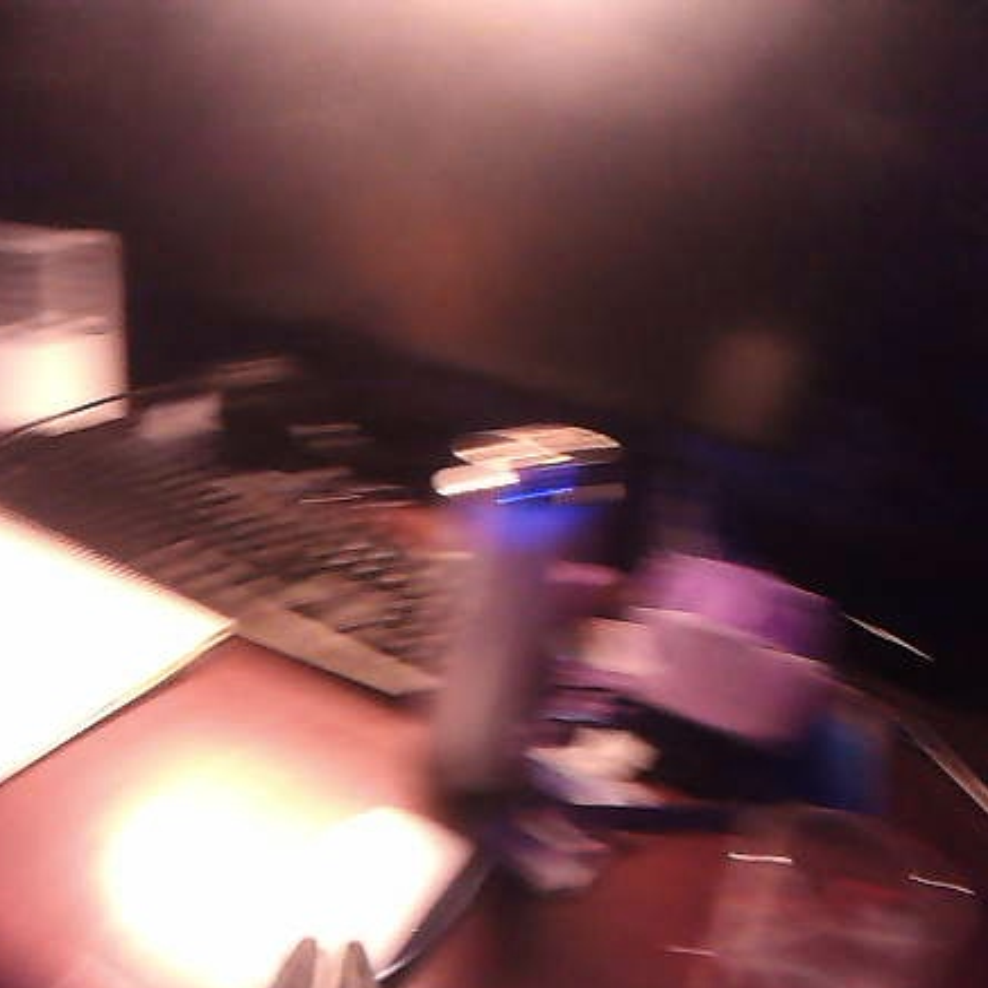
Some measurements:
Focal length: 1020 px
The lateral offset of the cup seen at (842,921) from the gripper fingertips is 6.7 inches right.
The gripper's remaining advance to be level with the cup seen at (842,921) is 8.9 inches.
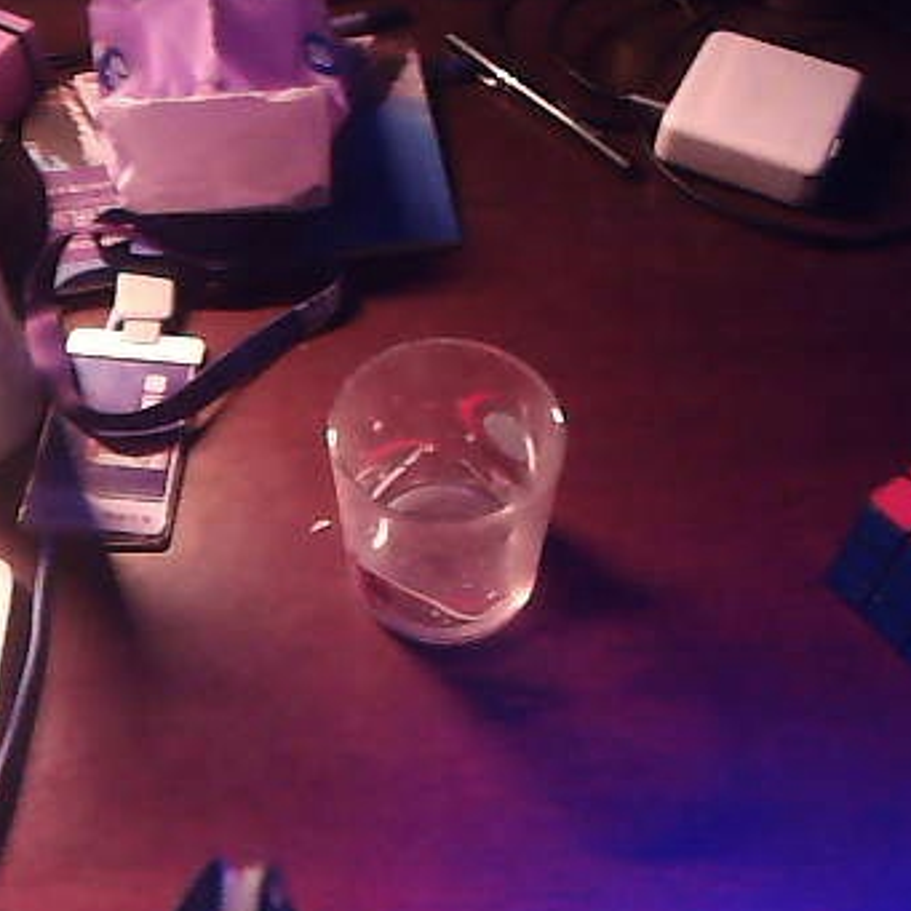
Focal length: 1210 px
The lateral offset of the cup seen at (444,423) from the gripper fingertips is 1.6 inches right.
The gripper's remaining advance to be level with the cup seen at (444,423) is 13.1 inches.
